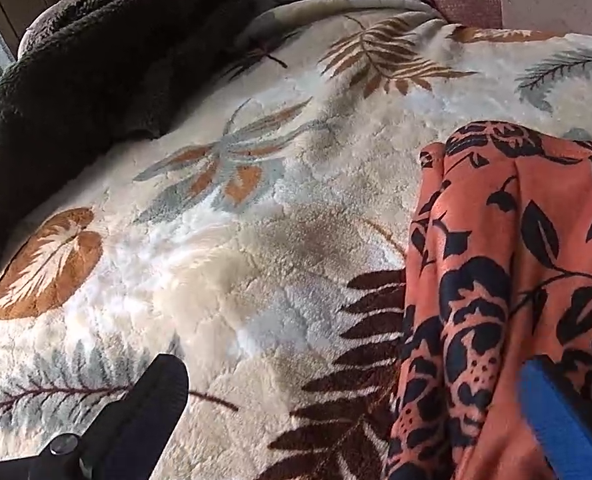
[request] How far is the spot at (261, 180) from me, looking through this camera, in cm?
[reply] The range from the camera to the spot at (261, 180) is 27.3cm.
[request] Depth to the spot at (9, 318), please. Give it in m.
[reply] The spot at (9, 318) sits 0.274m from the camera.
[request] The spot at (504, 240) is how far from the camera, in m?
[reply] The spot at (504, 240) has a depth from the camera of 0.140m.
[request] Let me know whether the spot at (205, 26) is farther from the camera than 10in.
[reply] Yes.
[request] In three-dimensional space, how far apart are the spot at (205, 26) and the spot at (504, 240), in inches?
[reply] The spot at (205, 26) and the spot at (504, 240) sit about 15.6in from each other.
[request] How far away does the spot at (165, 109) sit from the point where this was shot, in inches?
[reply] The spot at (165, 109) appears at a camera distance of 14.8in.
